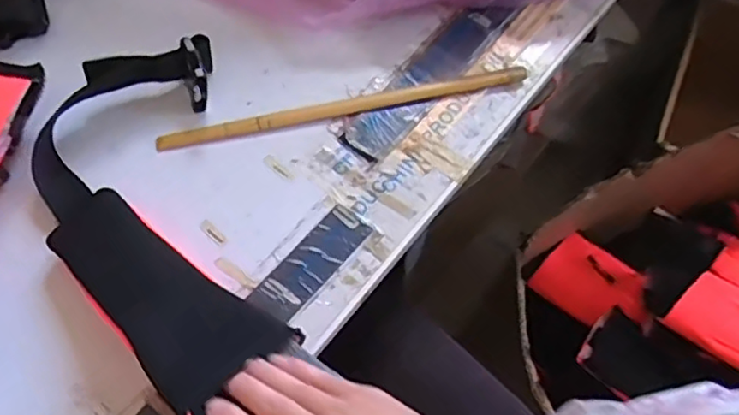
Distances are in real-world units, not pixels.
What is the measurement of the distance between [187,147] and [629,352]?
0.608 metres

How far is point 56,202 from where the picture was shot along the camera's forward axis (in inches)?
20.24

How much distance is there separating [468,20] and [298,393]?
40.7 cm

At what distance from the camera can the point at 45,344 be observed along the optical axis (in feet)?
1.571

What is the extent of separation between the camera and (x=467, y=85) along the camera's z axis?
59.2cm

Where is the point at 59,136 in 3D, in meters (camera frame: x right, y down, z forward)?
(-0.285, -0.066, 0.555)

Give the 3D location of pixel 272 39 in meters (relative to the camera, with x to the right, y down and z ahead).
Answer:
(-0.094, -0.162, 0.608)

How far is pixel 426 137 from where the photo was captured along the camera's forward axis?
56.9cm

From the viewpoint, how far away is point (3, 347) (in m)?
0.476

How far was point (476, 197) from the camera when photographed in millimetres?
1216

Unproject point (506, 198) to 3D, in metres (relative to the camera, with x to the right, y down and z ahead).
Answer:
(0.251, -0.017, 1.221)

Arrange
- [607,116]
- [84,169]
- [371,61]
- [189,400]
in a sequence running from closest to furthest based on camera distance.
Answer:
[189,400]
[84,169]
[371,61]
[607,116]

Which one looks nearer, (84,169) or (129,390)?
(129,390)

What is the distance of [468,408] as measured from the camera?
55.8 cm

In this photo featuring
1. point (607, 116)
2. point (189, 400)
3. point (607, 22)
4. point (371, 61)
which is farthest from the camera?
point (607, 22)

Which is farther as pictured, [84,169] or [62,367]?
[84,169]

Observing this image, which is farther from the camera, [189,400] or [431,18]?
[431,18]

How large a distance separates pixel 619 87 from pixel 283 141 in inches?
32.48

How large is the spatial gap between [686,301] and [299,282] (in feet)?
1.718

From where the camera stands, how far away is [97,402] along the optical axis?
45.8cm

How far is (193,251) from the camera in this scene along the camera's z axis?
1.692ft

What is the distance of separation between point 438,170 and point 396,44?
0.140m

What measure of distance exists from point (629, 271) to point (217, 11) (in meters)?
0.638
